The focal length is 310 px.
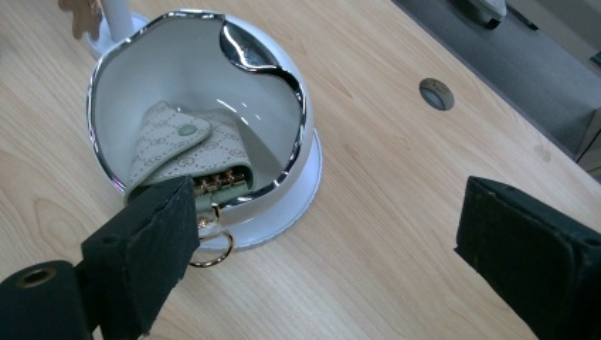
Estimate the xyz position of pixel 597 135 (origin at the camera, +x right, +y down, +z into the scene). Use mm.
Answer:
(1289, -149, 1328)

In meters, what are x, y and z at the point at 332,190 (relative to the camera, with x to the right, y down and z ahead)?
(0.030, 0.019, 0.283)

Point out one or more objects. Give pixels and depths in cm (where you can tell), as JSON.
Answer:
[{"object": "beige patterned key pouch", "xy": [170, 145], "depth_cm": 16.9}, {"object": "gold ring", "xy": [213, 248]}, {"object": "dark round grommet", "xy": [435, 92], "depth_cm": 37.8}]

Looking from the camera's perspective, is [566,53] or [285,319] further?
[566,53]

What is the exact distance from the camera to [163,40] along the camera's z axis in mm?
201

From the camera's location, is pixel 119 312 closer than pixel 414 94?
Yes

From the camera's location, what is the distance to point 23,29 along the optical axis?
0.267 metres

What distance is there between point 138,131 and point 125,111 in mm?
16

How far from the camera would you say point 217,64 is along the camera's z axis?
0.218 meters

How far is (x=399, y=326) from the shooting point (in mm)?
248

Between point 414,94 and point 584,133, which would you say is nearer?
point 414,94

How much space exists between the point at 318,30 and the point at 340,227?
23.9 cm

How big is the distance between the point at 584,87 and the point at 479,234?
201.6cm

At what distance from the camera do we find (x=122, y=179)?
0.172 m

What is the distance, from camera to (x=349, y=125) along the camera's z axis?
321 millimetres

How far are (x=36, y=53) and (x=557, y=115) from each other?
175.7 cm

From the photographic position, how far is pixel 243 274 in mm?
232

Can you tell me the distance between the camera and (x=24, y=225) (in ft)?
0.683
